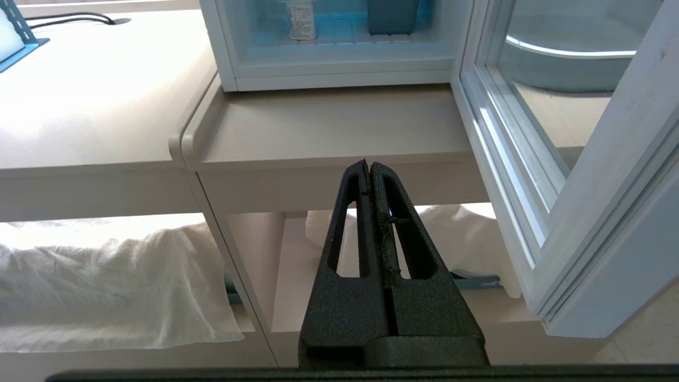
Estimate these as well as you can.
<question>In this picture, how far from the camera is the point at (467, 289), in m? Digits only.</question>
<answer>0.823</answer>
<question>Can you tell me which is farther away, the point at (124, 40) or the point at (485, 168)?</question>
<answer>point at (124, 40)</answer>
<question>What's the z-distance of the point at (642, 90) from the camera, in m? Digits only.</question>
<answer>0.147</answer>
<question>please estimate depth for the point at (189, 198)
In m, please. Digits only.</question>
<answer>0.478</answer>
<question>From where this photo was taken, how far away is the point at (366, 44), in m? Digits only.</question>
<answer>0.538</answer>
<question>the camera and the point at (595, 248) more than 0.4 m apart? (Y/N)</question>
<answer>N</answer>
<question>How far off is the point at (467, 289) from the point at (595, 248), in m? Digits only.</question>
<answer>0.692</answer>
<question>Please compute the straight-line distance between the point at (124, 40) and the point at (642, 90). In m, please. Digits only.</question>
<answer>0.915</answer>
